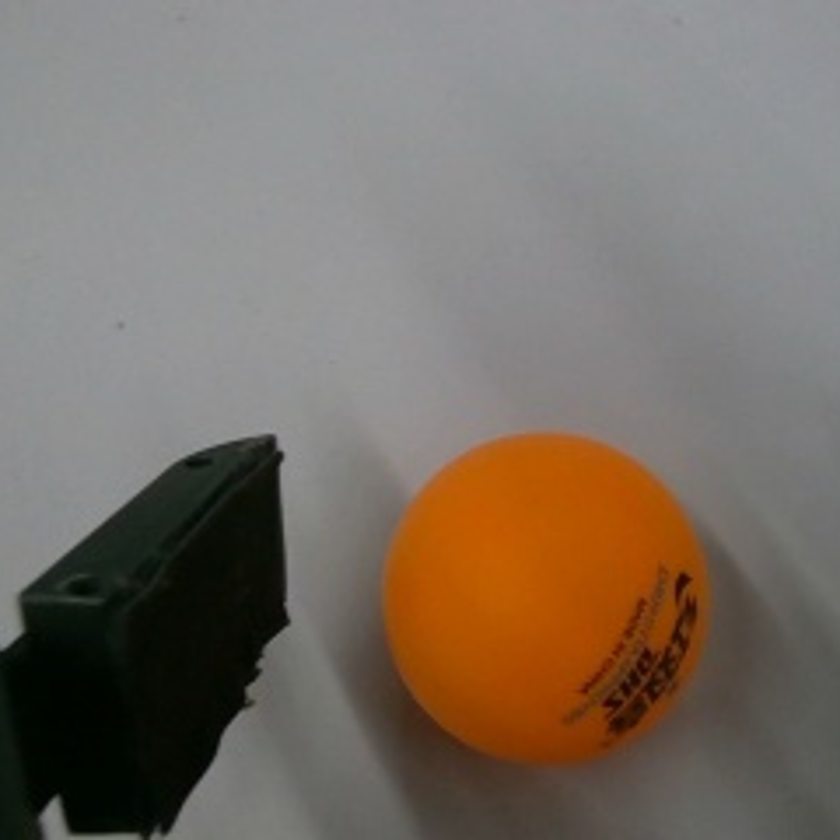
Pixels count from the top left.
The distance between the lens and the ball is 8 centimetres.
A gripper closing on the ball needs an opening of about 4 centimetres.
